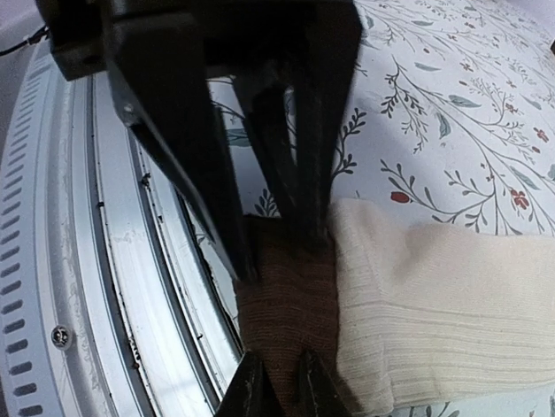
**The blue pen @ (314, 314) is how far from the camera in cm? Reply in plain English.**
No blue pen in view, so I can't say.

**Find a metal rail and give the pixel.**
(81, 263)

